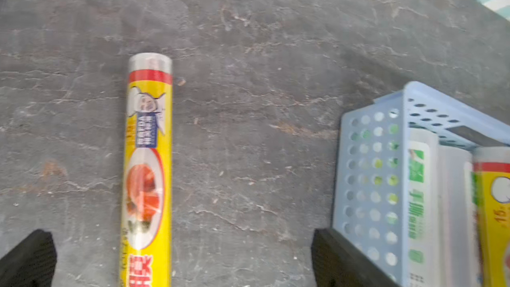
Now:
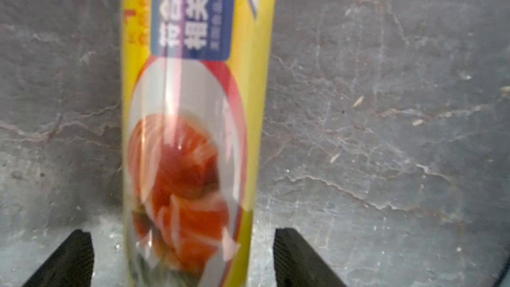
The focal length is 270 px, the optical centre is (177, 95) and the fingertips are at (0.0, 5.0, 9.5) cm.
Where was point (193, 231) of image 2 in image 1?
[147, 204]
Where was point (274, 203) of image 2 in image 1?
[189, 225]
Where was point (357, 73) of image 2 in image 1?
[218, 160]
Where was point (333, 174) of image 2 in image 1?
[216, 209]
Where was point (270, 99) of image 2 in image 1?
[182, 172]
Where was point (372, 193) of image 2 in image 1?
[238, 220]
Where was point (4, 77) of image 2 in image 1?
[76, 163]
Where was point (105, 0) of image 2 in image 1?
[117, 134]
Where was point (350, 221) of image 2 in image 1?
[229, 237]
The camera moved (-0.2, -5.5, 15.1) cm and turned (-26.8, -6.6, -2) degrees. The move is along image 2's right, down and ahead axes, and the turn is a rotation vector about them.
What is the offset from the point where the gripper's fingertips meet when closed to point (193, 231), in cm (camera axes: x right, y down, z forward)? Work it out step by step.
Match in image 1: (147, 204)
Lens distortion: small
Corrected for the turn = (147, 204) rotated by (26.8, 6.6, 2) degrees = (178, 71)
Parallax in y = 71 - 231 = -160 px
Pixels from centre = 71 - 95 = -24 px
Depth = (focal length * move down - pixels from centre * move ahead) / parallax = (270 * (-5.5) - (-24) * 15.1) / (-160) = (-1485 - (-362.4)) / (-160) = -1122.6 / (-160) = 7.0 cm
Right of the camera: about 0.4 cm
Down from the camera: about 3.3 cm
Offset = (right, down, depth) - fingertips = (0.4, 3.3, 7.0) - (0.0, 5.0, 9.5) = (0.4, -1.7, -2.5) cm
Between the fingers? no
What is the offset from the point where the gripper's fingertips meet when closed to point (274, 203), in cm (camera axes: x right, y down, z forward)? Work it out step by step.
Match in image 1: (189, 225)
Lens distortion: small, but non-square pixels can throw off triangulation
Depth: about 11.7 cm
Right of the camera: about 4.2 cm
Down from the camera: about 4.4 cm
Offset = (right, down, depth) - fingertips = (4.2, 4.4, 11.7) - (0.0, 5.0, 9.5) = (4.2, -0.6, 2.2) cm
Between the fingers? no
